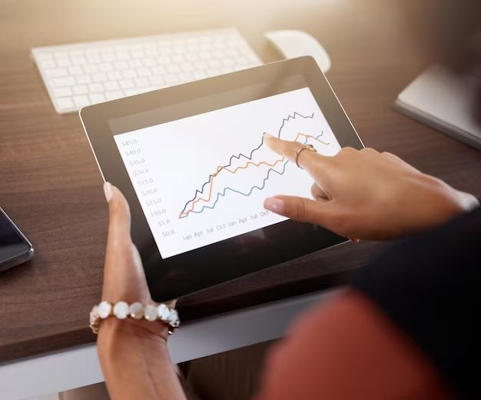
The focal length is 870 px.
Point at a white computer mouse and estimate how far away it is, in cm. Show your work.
Position in the image: (300, 46)
Edge pixels: (267, 32), (330, 60)
Size in pixels = sqrt((330 - 267)**2 + (60 - 32)**2) = 69 px
Actual size ~ 8.8 cm
Distance = focal length * actual size / size in pixels = 870 * 8.8 / 69 = 111.0 cm
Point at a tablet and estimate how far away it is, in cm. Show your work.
Position in the image: (218, 170)
Edge pixels: (133, 228), (333, 94)
Size in pixels = sqrt((333 - 133)**2 + (228 - 94)**2) = 241 px
Actual size ~ 23.2 cm
Distance = focal length * actual size / size in pixels = 870 * 23.2 / 241 = 83.8 cm
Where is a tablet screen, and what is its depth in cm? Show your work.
Position in the image: (221, 168)
Edge pixels: (141, 205), (326, 121)
Size in pixels = sqrt((326 - 141)**2 + (205 - 121)**2) = 203 px
Actual size ~ 19.5 cm
Distance = focal length * actual size / size in pixels = 870 * 19.5 / 203 = 83.6 cm
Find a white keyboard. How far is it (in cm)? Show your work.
Position in the image: (137, 65)
Edge pixels: (42, 78), (251, 48)
Size in pixels = sqrt((251 - 42)**2 + (78 - 48)**2) = 211 px
Actual size ~ 25.1 cm
Distance = focal length * actual size / size in pixels = 870 * 25.1 / 211 = 103.5 cm
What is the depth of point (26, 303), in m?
0.781
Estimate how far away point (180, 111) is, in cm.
84.7
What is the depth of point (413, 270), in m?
0.515
